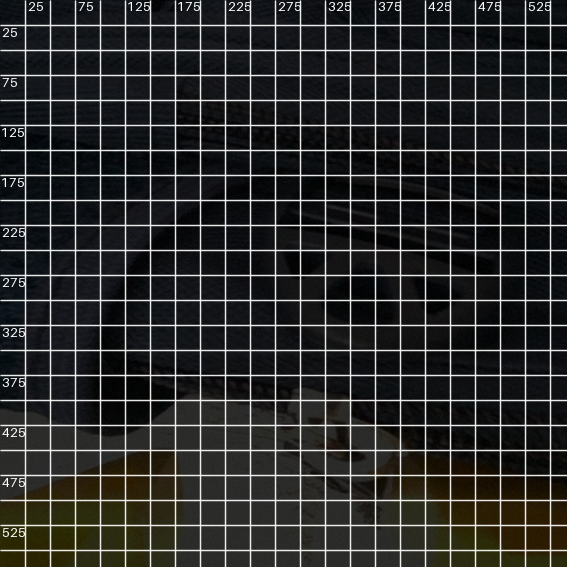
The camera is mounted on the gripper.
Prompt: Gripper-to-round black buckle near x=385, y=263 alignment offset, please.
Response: 0.5 in right, then 1.5 in up

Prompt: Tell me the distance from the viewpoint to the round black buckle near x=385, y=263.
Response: about 2.9 in

